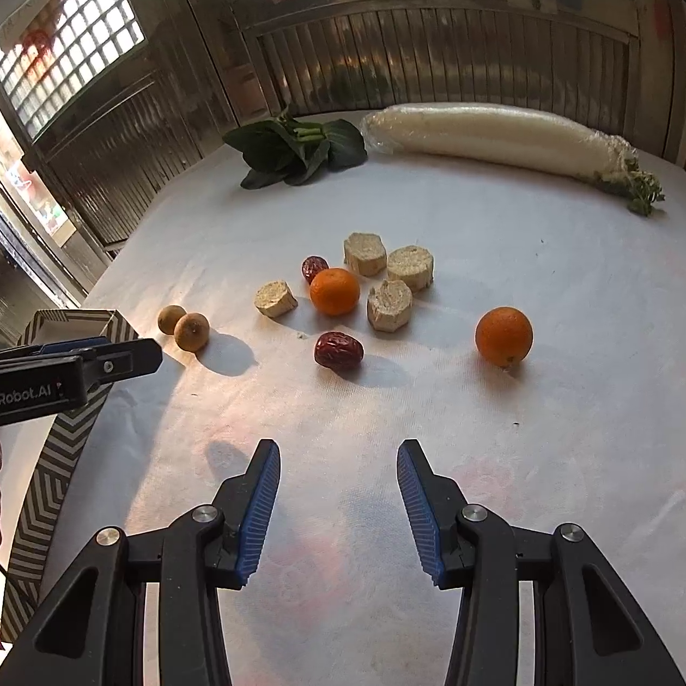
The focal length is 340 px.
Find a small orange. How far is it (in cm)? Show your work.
Position in the image: (334, 291)
Endpoints: (309, 291), (359, 291)
Size in the image = 359 − 309 = 50 px
Real size ≈ 3.2 cm
Distance = focal length × real size / size in the image = 340 × 3.2 / 50 = 21.8 cm
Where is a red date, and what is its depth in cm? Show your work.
Position in the image: (340, 352)
Endpoints: (315, 343), (362, 359)
Size in the image = √((362 − 315)² + (359 − 343)²) = 50 px
Real size ≈ 2.8 cm
Distance = focal length × real size / size in the image = 340 × 2.8 / 50 = 19.0 cm
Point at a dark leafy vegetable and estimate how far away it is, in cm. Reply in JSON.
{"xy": [286, 148], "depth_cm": 34.5}
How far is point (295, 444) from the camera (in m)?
0.18
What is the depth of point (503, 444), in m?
0.15
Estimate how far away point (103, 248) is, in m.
0.97
